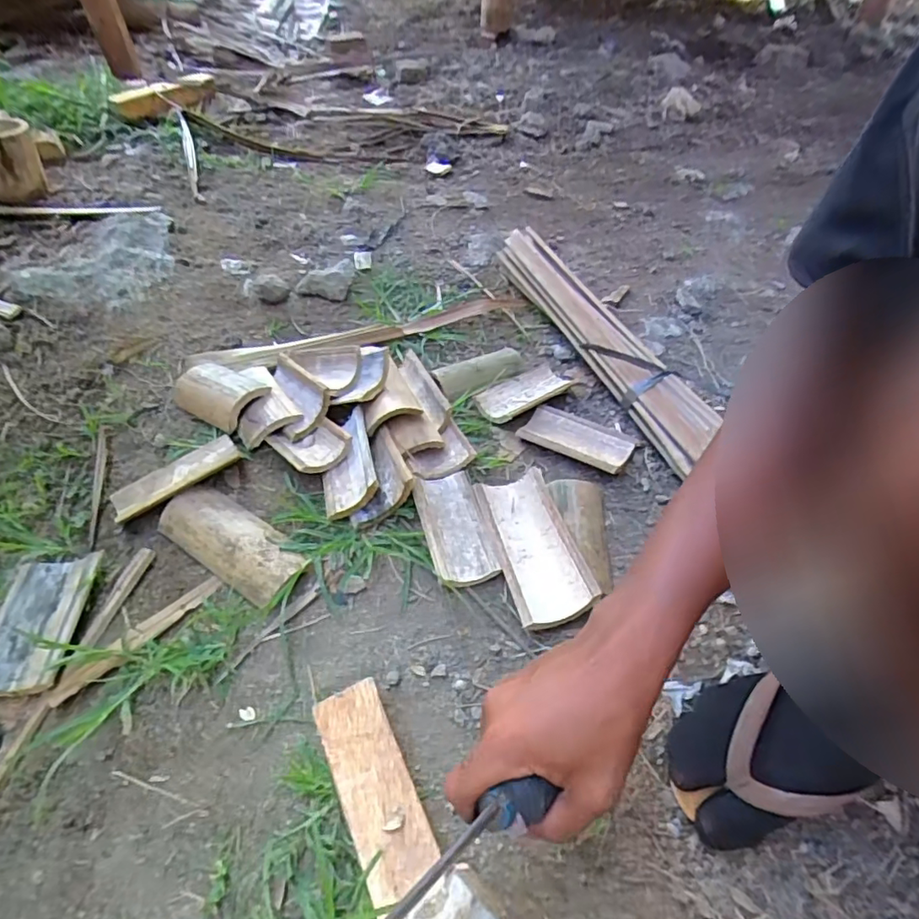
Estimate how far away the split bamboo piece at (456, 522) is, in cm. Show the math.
Edge pixels: (440, 478), (472, 585)
Physical span ~ 11.5 cm
Apparent span = sqrt((472 - 440)**2 + (585 - 478)**2) = 112 px
Focal length ~ 550 px
Distance from the camera = focal length * physical span / apparent span = 550 * 11.5 / 112 = 56.5 cm
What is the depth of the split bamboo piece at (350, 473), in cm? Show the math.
Edge pixels: (354, 406), (365, 505)
Physical span ~ 10.7 cm
Apparent span = sqrt((365 - 354)**2 + (505 - 406)**2) = 100 px
Distance from the camera = focal length * physical span / apparent span = 550 * 10.7 / 100 = 58.9 cm
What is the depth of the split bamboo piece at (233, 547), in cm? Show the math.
Edge pixels: (173, 497), (286, 587)
Physical span ~ 14.5 cm
Apparent span = sqrt((286 - 173)**2 + (587 - 497)**2) = 144 px
Distance from the camera = focal length * physical span / apparent span = 550 * 14.5 / 144 = 55.4 cm
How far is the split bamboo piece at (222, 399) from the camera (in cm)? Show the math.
Edge pixels: (173, 392), (270, 388)
Physical span ~ 11.9 cm
Apparent span = sqrt((270 - 173)**2 + (392 - 388)**2) = 97 px
Distance from the camera = focal length * physical span / apparent span = 550 * 11.9 / 97 = 67.5 cm
